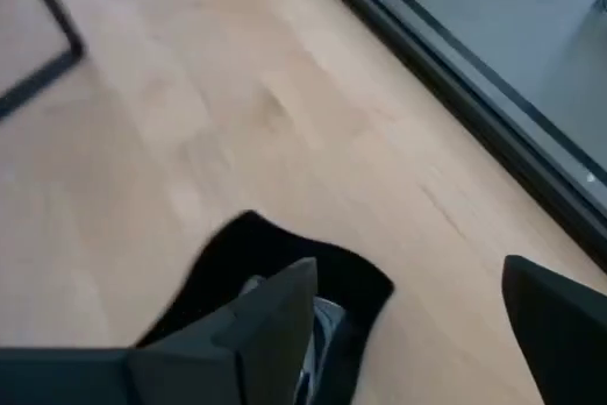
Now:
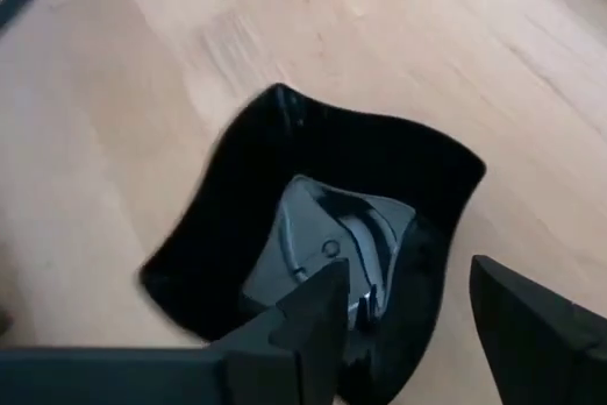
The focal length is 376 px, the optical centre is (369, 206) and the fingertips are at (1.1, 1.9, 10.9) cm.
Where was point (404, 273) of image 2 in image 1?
[333, 361]
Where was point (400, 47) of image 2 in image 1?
[343, 179]
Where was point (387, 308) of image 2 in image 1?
[317, 392]
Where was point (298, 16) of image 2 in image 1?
[265, 143]
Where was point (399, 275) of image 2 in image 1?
[329, 363]
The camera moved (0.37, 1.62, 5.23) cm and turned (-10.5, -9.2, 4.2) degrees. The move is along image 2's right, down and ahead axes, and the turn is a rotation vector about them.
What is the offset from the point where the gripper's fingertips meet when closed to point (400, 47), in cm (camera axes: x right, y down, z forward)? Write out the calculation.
Match in image 1: (343, 179)
Lens distortion: small
With the camera's turn undone = (343, 179) rotated by (10.5, 9.2, -4.2) degrees = (399, 108)
Disparity in y = 108 - 47 = 61 px
Pixels from centre = 108 - 206 = -98 px
Depth = (focal length × move down - pixels from centre × move ahead) / disparity = (376 × 1.62 - (-98) × 5.23) / 61 = (609.12 - (-512.54)) / 61 = 1121.66 / 61 = 18.4 cm
Right of the camera = (x - centre x) × depth / focal length = (400 - 369) × 18.4 / 376 = 1.5 cm
Down from the camera = (y - centre y) × depth / focal length = (47 - 206) × 18.4 / 376 = -7.8 cm
From the fingertips = (right, down, depth) - fingertips = (1.5, -7.8, 18.4) - (1.1, 1.9, 10.9) = (0.4, -9.7, 7.5) cm
Between the fingers? no
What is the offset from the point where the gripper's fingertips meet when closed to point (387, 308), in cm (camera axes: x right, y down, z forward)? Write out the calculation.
Match in image 1: (317, 392)
Lens distortion: small
With the camera's turn undone = (317, 392) rotated by (10.5, 9.2, -4.2) degrees = (390, 313)
Disparity in y = 313 - 308 = 5 px, too small to triangulate
Depth ≈ 11.7 cm
Right of the camera = (x - centre x) × depth / focal length = (387 - 369) × 11.7 / 376 = 0.6 cm
Down from the camera = (y - centre y) × depth / focal length = (308 - 206) × 11.7 / 376 = 3.2 cm
From the fingertips = (right, down, depth) - fingertips = (0.6, 3.2, 11.7) - (1.1, 1.9, 10.9) = (-0.5, 1.3, 0.8) cm
Between the fingers? maybe
